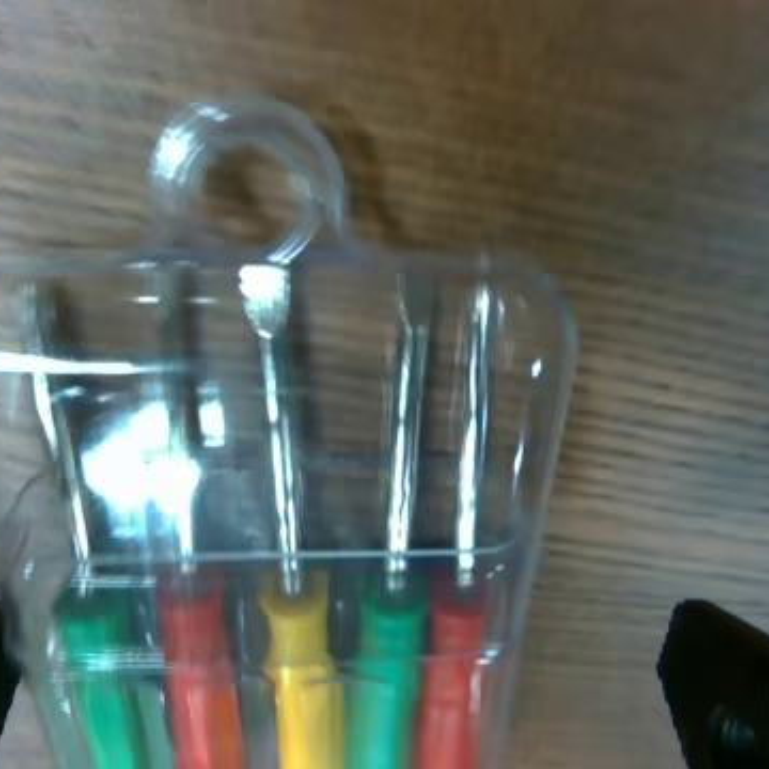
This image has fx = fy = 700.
<question>The container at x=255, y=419 - right of the hand or not? Format: JSON</question>
<answer>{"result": false}</answer>
<question>Figure out if the end effector must move up or down in its own image frame to point at the container. Format: JSON</question>
<answer>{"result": "up"}</answer>
